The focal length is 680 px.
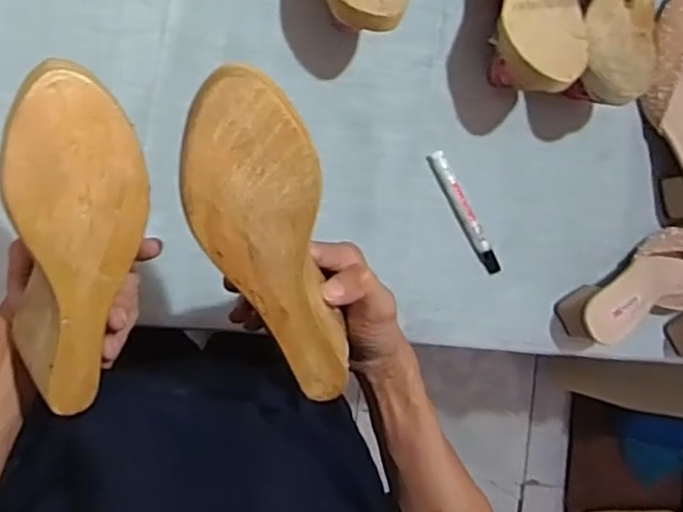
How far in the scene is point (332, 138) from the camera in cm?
75.6

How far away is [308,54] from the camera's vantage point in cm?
74.6

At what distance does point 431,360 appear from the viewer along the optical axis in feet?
5.249

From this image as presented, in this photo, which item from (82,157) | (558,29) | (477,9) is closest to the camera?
(82,157)

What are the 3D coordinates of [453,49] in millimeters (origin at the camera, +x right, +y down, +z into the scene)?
(124, -234, 772)

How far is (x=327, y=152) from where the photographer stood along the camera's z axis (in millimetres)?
760

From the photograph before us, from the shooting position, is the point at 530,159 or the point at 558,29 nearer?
the point at 558,29

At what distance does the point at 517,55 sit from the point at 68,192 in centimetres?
45.9

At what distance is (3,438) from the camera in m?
0.472

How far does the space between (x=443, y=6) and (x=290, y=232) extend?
480 mm

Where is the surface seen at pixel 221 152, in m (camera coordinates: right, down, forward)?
(-0.068, -0.058, 0.372)

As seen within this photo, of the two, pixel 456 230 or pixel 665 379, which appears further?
pixel 665 379

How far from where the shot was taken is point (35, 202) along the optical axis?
355 millimetres

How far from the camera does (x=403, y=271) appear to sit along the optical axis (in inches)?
30.38

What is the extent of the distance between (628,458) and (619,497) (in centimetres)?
9.4

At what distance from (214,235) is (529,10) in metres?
0.453

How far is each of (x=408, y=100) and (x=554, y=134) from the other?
18.2cm

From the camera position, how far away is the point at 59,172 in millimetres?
354

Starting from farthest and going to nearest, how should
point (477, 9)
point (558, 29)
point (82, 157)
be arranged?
1. point (477, 9)
2. point (558, 29)
3. point (82, 157)

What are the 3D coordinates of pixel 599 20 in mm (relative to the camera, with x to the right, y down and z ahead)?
(257, -239, 705)

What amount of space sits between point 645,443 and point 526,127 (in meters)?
1.141

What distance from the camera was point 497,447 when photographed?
1696 millimetres
